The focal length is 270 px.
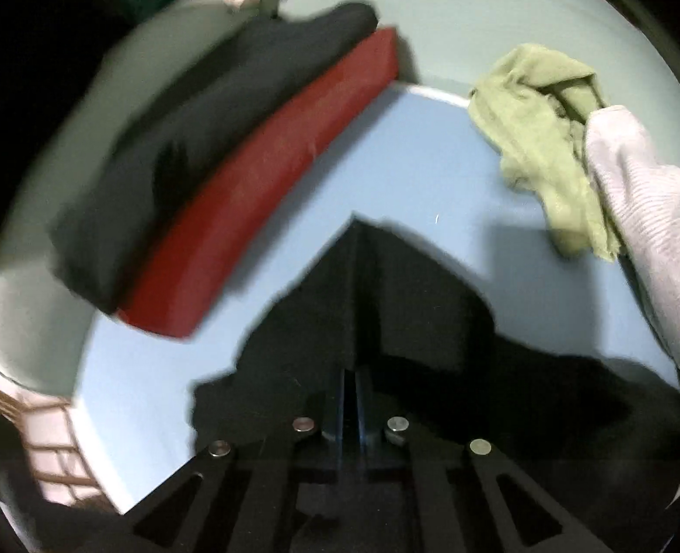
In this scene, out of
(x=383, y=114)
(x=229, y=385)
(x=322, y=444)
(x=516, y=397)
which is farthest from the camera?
(x=383, y=114)

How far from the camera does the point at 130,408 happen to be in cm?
20.7

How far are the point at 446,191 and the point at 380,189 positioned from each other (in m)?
0.054

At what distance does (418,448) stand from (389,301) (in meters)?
0.098

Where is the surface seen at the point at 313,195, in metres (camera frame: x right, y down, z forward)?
(-0.024, -0.072, 0.231)

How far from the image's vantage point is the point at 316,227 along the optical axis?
8.57 inches

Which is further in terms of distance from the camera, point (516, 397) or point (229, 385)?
point (229, 385)

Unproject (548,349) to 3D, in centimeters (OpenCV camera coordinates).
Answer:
(14.1, 4.7, 13.6)

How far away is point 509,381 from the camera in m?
0.124

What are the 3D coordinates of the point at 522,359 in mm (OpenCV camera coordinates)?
(111, 48, 130)

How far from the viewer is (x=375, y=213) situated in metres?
0.208

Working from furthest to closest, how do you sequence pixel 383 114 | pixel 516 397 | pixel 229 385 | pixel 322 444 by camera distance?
1. pixel 383 114
2. pixel 229 385
3. pixel 516 397
4. pixel 322 444

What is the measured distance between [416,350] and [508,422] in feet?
0.232

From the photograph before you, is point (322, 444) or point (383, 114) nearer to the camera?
point (322, 444)

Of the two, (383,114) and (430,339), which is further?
(383,114)

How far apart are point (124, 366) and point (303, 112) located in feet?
1.065

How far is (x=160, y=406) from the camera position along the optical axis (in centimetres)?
19.9

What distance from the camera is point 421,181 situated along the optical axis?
209mm

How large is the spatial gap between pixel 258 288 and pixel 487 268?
0.175 metres

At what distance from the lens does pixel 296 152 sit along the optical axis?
0.680 ft

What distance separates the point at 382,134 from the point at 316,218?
0.113 m

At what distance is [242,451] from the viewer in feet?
0.212

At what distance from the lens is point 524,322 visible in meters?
0.148
